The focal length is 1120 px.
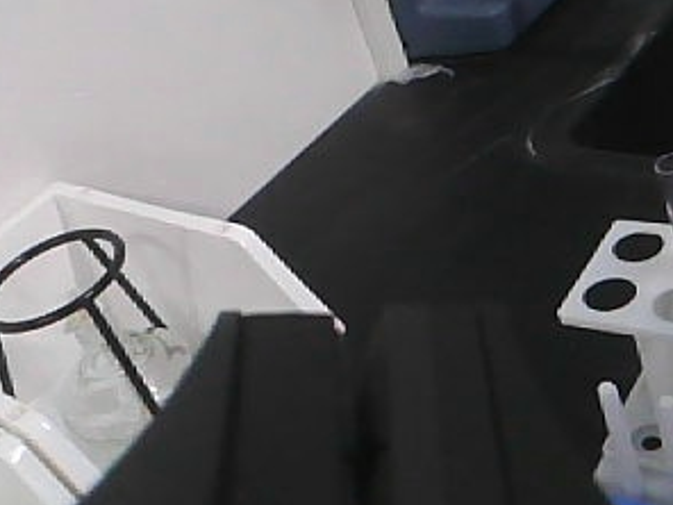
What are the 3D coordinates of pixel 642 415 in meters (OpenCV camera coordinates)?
(0.144, 0.076, 0.545)

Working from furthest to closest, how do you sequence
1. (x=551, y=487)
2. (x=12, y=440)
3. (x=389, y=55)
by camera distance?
(x=389, y=55), (x=12, y=440), (x=551, y=487)

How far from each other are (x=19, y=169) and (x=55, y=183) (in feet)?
0.090

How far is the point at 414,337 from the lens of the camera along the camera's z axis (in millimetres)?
114

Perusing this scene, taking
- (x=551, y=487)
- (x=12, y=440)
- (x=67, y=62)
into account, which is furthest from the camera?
(x=67, y=62)

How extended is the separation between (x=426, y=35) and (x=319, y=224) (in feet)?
0.724

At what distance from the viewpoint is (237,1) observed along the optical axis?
32.51 inches

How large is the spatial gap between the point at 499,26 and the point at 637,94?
122 mm

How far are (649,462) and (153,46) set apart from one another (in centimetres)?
44.1

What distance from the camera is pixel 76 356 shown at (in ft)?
2.052

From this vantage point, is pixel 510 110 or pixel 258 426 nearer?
pixel 258 426

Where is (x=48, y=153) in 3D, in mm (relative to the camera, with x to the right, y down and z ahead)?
(-188, -64, 731)

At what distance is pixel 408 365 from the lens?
0.109m

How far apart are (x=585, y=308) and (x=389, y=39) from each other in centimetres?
48.6

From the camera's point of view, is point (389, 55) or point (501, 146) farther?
point (389, 55)

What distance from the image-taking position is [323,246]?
30.93 inches

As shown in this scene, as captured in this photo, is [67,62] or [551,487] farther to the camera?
[67,62]

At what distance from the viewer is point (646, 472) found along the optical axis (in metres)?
0.525

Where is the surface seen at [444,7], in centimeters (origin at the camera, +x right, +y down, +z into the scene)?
(8.9, -20.3, 91.5)

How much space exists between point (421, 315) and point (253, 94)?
75.0cm

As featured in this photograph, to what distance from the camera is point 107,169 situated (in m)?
0.768

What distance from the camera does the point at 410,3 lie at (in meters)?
0.924

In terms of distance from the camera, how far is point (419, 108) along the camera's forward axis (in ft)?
2.939
